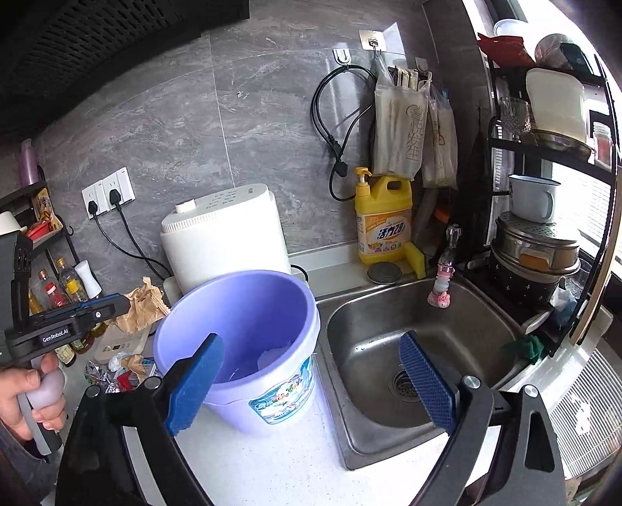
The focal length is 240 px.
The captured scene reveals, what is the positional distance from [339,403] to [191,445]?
0.761ft

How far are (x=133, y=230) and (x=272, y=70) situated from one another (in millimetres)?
514

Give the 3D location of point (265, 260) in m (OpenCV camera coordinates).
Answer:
(-0.069, -0.009, 0.359)

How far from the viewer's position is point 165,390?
0.218 feet

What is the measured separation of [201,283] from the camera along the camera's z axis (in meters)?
0.34

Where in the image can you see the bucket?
[272,389]

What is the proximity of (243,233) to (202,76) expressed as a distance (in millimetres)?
403

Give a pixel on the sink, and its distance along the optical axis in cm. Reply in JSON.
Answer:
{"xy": [389, 311], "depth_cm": 53.9}

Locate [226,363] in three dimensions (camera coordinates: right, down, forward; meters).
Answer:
(-0.135, 0.155, 0.345)

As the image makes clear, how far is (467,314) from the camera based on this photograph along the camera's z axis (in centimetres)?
45.6

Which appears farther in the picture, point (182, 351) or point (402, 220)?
point (402, 220)

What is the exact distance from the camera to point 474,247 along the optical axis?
47.1 cm

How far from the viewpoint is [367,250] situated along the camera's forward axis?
56.5 cm

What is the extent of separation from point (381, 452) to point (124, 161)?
0.74m

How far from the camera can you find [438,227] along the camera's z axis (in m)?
0.57

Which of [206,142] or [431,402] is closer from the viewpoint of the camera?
[431,402]

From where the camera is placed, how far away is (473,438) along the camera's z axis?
42 mm

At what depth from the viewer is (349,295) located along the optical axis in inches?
20.19

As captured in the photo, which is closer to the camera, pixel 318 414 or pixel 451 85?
pixel 318 414
